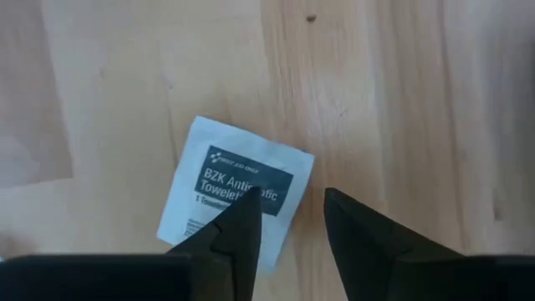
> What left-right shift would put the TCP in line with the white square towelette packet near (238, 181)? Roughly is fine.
2 cm to the left.
